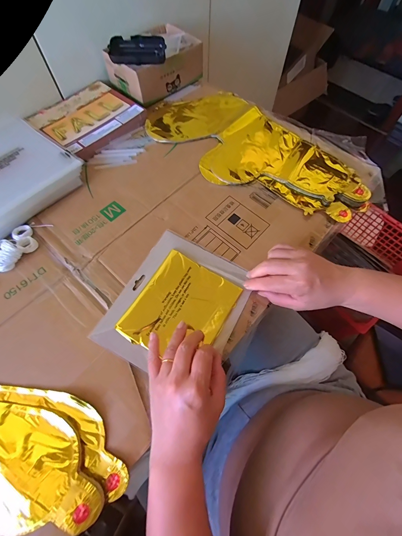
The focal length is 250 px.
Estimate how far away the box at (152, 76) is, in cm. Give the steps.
Edges: (109, 81), (202, 45)
Physical span ≈ 22.3 cm
Span in the image = √((202 - 109)² + (81 - 45)²) = 100 px
Depth = focal length · physical span / span in the image = 250 · 22.3 / 100 = 55.8 cm
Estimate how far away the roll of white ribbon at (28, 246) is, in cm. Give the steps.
Edges: (15, 245), (38, 245)
Physical span ≈ 3.6 cm
Span in the image = 38 - 15 = 23 px
Depth = focal length · physical span / span in the image = 250 · 3.6 / 23 = 39.1 cm
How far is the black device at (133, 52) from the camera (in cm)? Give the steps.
Edges: (108, 49), (165, 49)
Physical span ≈ 11.5 cm
Span in the image = 165 - 108 = 57 px
Depth = focal length · physical span / span in the image = 250 · 11.5 / 57 = 50.4 cm
